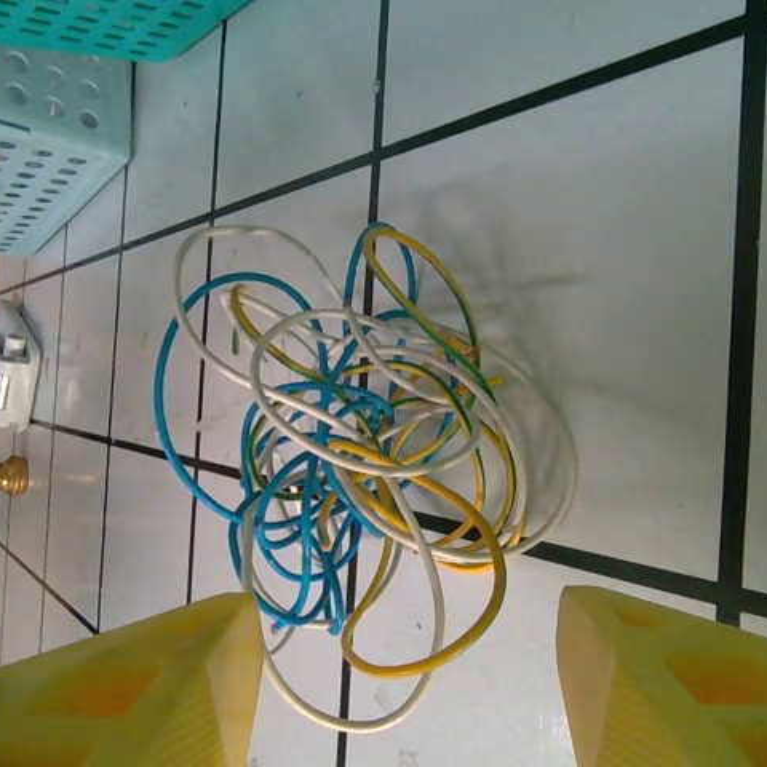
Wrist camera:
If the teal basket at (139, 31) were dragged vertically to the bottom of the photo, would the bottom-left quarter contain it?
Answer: yes
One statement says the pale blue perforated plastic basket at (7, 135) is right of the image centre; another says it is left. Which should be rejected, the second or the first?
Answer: the first
